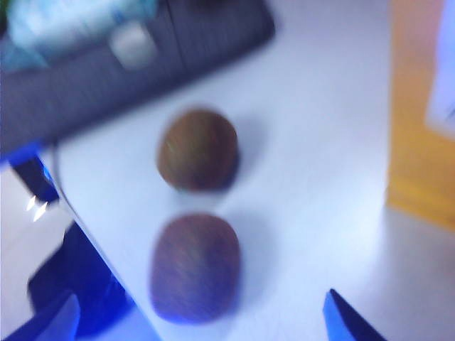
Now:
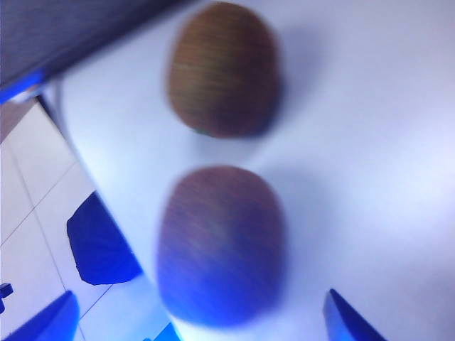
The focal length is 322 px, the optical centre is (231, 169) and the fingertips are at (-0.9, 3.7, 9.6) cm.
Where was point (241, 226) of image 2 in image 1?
[213, 253]
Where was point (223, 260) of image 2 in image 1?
[201, 276]
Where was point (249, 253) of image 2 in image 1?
[219, 272]
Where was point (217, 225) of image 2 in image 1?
[196, 253]
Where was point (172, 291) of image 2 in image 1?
[164, 300]
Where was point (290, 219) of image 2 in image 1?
[245, 250]
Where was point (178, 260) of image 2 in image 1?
[168, 278]
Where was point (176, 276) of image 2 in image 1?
[167, 289]
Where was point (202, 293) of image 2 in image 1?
[186, 300]
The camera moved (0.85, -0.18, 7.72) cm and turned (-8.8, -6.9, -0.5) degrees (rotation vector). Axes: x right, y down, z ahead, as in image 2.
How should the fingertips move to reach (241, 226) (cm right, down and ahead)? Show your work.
Match in image 1: (213, 253)
Lens distortion: small
Without the rotation = (213, 253) rotated by (8.8, 6.9, 0.5) degrees = (251, 202)
Shift in y = 202 − 226 = -24 px
Pixels from centre = 202 − 169 = 33 px
Depth = (focal length × move down − pixels from centre × move ahead) ÷ shift = (322 × (-0.18) − 33 × 7.72) ÷ (-24) = (-57.96 − 254.76) ÷ (-24) = -312.72 ÷ (-24) = 13.0 cm
Right of the camera = (x − centre x) × depth ÷ focal length = (241 − 231) × 13.0 ÷ 322 = 0.4 cm
Down from the camera = (y − centre y) × depth ÷ focal length = (226 − 169) × 13.0 ÷ 322 = 2.3 cm
Offset = (right, down, depth) − fingertips = (0.4, 2.3, 13.0) − (-0.9, 3.7, 9.6) = (1.3, -1.4, 3.4) cm
Between the fingers? no
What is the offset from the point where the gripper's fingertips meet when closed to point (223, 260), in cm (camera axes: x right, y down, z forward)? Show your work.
Match in image 1: (201, 276)
Lens distortion: small
Without the rotation = (201, 276) rotated by (8.8, 6.9, 0.5) degrees = (240, 223)
Shift in y = 223 − 260 = -37 px
Pixels from centre = 223 − 169 = 54 px
Depth = (focal length × move down − pixels from centre × move ahead) ÷ shift = (322 × (-0.18) − 54 × 7.72) ÷ (-37) = (-57.96 − 416.88) ÷ (-37) = -474.84 ÷ (-37) = 12.8 cm
Right of the camera = (x − centre x) × depth ÷ focal length = (223 − 231) × 12.8 ÷ 322 = -0.3 cm
Down from the camera = (y − centre y) × depth ÷ focal length = (260 − 169) × 12.8 ÷ 322 = 3.6 cm
Offset = (right, down, depth) − fingertips = (-0.3, 3.6, 12.8) − (-0.9, 3.7, 9.6) = (0.6, -0.1, 3.2) cm
Between the fingers? no
